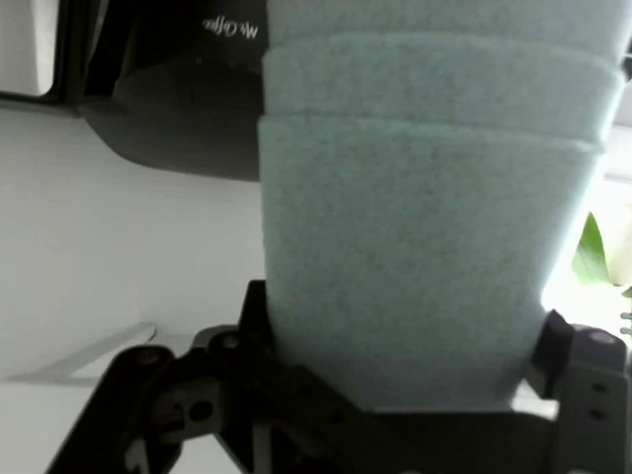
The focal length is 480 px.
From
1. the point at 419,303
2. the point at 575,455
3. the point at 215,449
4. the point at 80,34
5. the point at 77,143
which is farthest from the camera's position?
the point at 77,143

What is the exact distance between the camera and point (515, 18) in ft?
0.281

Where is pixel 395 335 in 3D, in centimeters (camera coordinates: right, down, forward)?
(1.8, 2.2, 11.0)

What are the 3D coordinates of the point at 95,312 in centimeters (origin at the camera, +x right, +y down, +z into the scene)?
(-23.9, 8.2, 51.1)

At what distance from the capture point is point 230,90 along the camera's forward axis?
28.5 cm

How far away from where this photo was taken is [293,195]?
4.24 inches

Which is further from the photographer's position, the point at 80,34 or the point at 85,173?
the point at 85,173

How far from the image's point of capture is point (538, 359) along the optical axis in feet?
0.444

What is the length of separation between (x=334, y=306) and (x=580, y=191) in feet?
0.189

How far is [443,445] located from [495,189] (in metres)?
0.049

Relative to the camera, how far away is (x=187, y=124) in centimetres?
32.9

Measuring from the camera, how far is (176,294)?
0.528m

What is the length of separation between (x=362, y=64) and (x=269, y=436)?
76 millimetres

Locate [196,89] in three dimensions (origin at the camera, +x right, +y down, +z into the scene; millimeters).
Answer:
(-71, -88, 284)

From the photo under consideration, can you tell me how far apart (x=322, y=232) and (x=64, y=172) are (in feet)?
1.577

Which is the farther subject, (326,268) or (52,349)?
(52,349)

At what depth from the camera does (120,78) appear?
28.5cm

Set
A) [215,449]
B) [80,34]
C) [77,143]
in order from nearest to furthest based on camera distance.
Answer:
1. [215,449]
2. [80,34]
3. [77,143]

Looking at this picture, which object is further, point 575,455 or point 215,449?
point 215,449

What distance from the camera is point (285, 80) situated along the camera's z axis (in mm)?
102

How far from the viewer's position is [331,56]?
0.305ft

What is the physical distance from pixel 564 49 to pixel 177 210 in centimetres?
47.7

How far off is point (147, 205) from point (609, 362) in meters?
0.481
